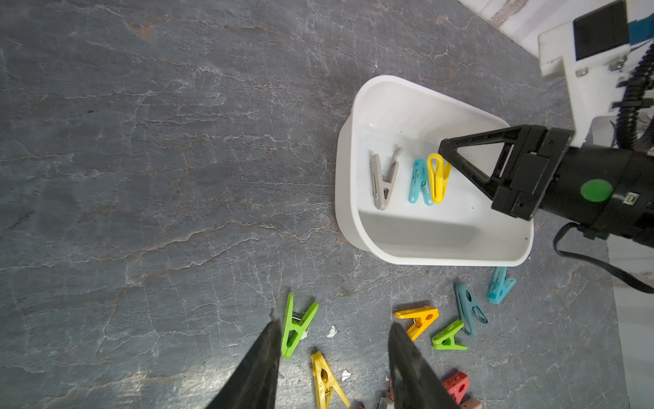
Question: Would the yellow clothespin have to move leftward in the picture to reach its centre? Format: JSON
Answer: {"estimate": "yes"}

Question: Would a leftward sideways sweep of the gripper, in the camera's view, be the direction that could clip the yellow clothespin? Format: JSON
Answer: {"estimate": "no"}

